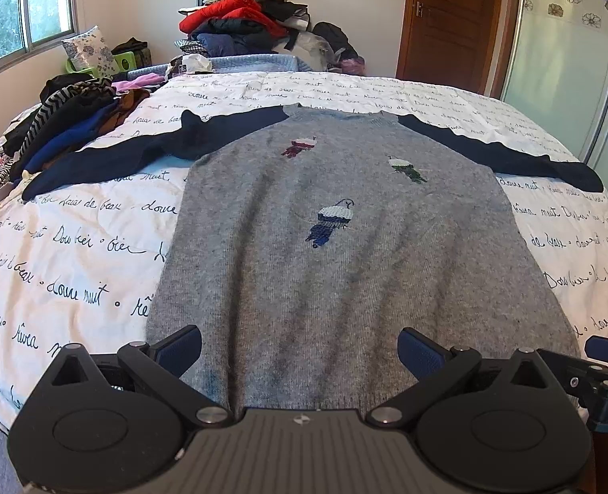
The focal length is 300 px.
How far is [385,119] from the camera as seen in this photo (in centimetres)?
49.3

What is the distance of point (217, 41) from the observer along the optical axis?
146.2cm

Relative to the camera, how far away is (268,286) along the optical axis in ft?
0.767

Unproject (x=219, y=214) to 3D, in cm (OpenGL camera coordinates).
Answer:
(-8.6, 3.4, -29.6)

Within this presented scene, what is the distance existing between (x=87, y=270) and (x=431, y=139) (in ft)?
1.709

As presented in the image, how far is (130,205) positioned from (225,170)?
12.5 centimetres

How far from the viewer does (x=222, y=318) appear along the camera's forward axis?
8.08 inches

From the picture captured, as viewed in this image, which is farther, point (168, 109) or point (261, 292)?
point (168, 109)

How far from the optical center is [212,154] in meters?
0.381

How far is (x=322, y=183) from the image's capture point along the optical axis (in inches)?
13.25

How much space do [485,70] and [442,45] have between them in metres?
0.527

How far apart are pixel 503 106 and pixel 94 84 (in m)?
1.164

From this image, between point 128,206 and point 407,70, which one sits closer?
point 128,206

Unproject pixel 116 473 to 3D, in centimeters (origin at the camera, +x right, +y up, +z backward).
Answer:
(-3.4, -4.0, -3.3)

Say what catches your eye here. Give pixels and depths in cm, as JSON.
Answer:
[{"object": "grey sweater", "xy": [344, 250], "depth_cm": 26.1}, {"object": "bed", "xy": [84, 239], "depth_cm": 26.5}]

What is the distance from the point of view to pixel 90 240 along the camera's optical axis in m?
0.263

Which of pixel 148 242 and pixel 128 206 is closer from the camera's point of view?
pixel 148 242

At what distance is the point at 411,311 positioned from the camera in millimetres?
217
